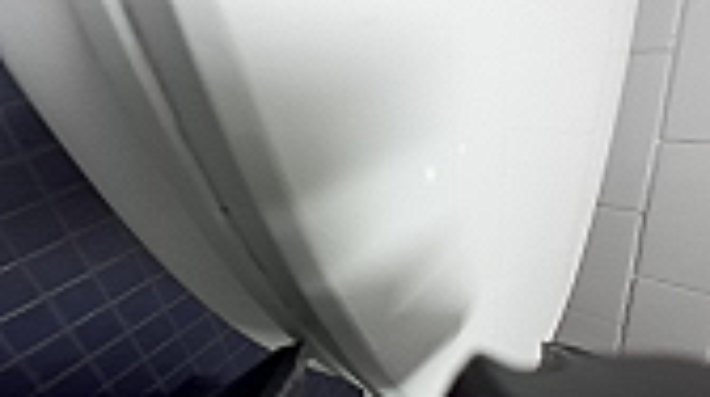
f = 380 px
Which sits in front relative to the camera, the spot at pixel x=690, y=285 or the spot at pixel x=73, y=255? spot at pixel x=690, y=285
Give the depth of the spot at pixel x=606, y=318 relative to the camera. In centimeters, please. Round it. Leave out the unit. 45
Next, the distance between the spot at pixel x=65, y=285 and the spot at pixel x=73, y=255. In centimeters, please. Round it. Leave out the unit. 4
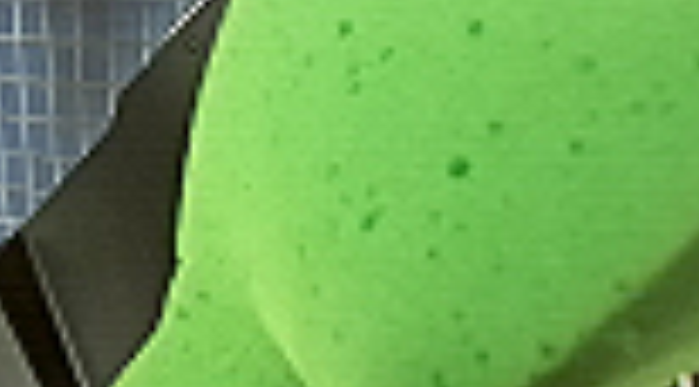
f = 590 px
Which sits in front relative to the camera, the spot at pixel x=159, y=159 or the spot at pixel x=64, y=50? spot at pixel x=159, y=159
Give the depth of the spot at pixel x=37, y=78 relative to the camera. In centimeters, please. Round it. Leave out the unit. 72
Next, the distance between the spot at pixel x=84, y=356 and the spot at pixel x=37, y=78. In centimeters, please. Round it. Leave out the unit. 43
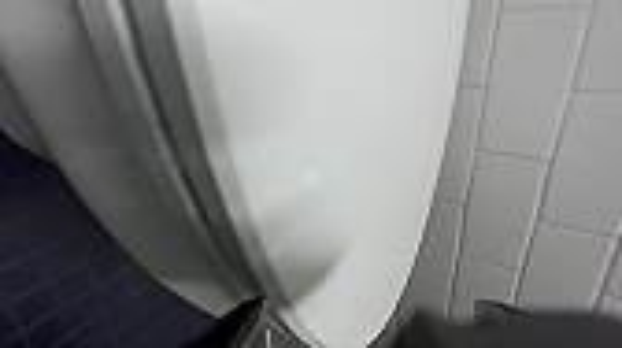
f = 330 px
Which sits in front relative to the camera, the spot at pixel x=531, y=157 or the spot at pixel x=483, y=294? spot at pixel x=531, y=157
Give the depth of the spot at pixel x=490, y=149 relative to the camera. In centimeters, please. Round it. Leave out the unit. 41
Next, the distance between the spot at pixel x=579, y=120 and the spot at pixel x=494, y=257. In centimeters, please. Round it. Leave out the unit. 20
